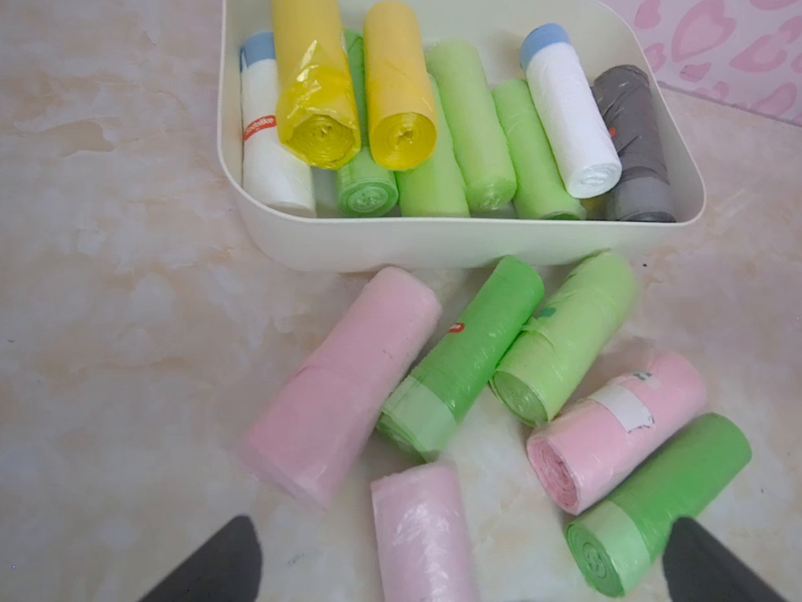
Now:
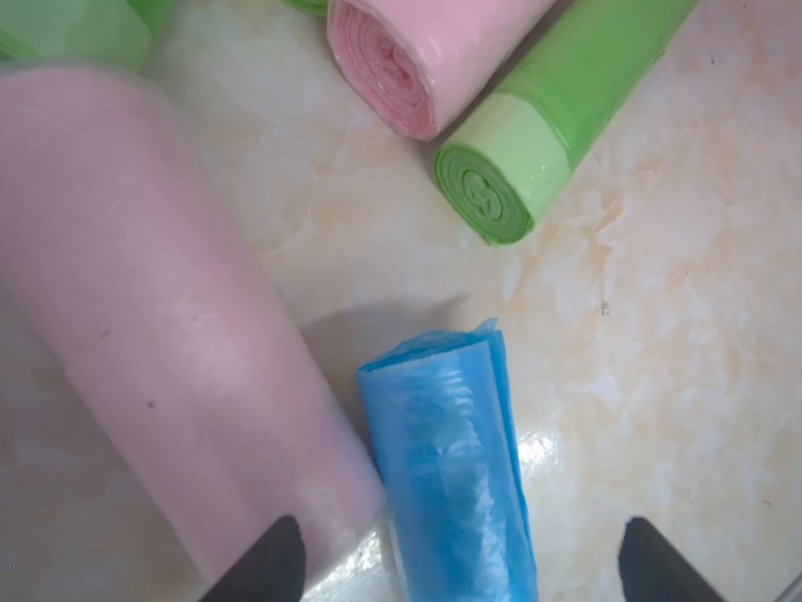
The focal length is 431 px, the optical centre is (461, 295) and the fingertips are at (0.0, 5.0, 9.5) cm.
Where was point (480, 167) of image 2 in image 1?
[597, 547]
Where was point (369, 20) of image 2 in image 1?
[553, 451]
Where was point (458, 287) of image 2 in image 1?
out of view
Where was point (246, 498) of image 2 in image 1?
out of view
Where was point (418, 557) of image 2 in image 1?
out of view
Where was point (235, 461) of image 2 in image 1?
out of view
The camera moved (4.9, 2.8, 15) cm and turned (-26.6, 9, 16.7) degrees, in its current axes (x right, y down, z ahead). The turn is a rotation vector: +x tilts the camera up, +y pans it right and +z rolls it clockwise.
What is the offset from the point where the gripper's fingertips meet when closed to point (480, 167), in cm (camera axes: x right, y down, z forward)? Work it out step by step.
In image 1: (597, 547)
Lens distortion: small, but non-square pixels can throw off triangulation
Depth by eye ≈ 14.6 cm
Right of the camera ≈ 0.7 cm
Down from the camera ≈ -4.1 cm
From the fingertips = (right, down, depth) − fingertips = (0.7, -4.1, 14.6) − (0.0, 5.0, 9.5) = (0.7, -9.1, 5.1) cm
Would closing now pinch that exact spot? no
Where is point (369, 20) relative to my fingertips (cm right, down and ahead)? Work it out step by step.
In image 1: (553, 451)
Lens distortion: small, but non-square pixels can throw off triangulation
Depth by eye ≈ 13.6 cm
Right of the camera ≈ -2.9 cm
Down from the camera ≈ -8.1 cm
From the fingertips = (right, down, depth) − fingertips = (-2.9, -8.1, 13.6) − (0.0, 5.0, 9.5) = (-2.9, -13.1, 4.1) cm
Would closing now pinch that exact spot? no
